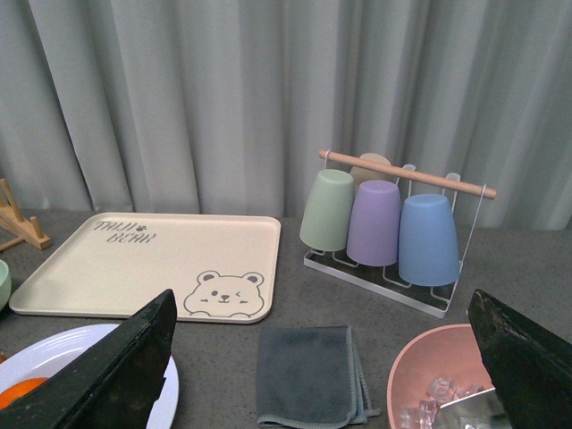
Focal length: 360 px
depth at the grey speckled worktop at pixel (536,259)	619 millimetres
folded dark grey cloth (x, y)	(308,375)
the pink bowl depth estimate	368 millimetres
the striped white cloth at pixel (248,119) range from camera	Not in frame
